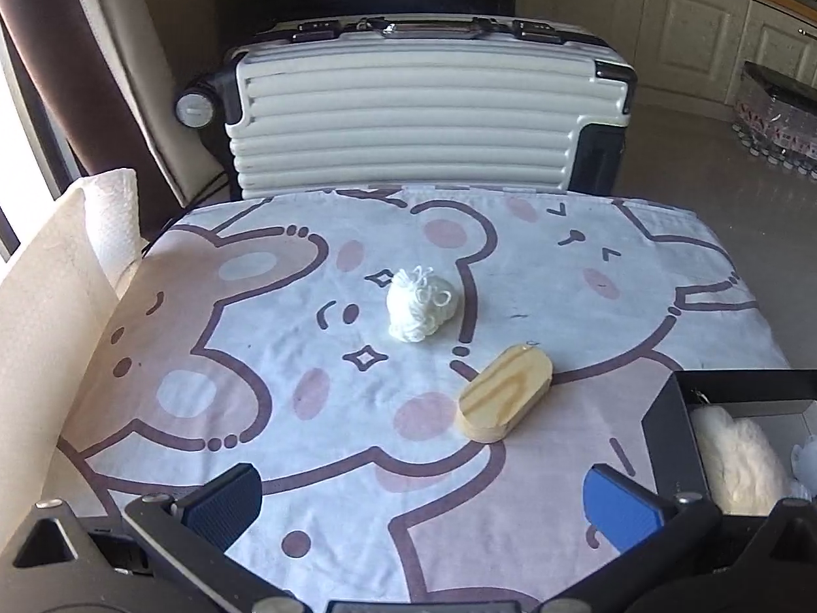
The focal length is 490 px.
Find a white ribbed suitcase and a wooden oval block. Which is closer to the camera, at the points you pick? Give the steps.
White ribbed suitcase: at (382, 100), depth ≈ 48.6 cm
Wooden oval block: at (490, 407), depth ≈ 35.8 cm
Depths: 35.8 < 48.6
Closer to the camera: wooden oval block
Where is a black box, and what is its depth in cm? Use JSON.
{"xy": [791, 404], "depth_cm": 35.5}
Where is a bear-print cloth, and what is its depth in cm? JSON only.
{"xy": [247, 342], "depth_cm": 42.8}
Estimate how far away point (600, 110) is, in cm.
49.1
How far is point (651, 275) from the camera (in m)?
0.486
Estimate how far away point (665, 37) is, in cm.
105.8
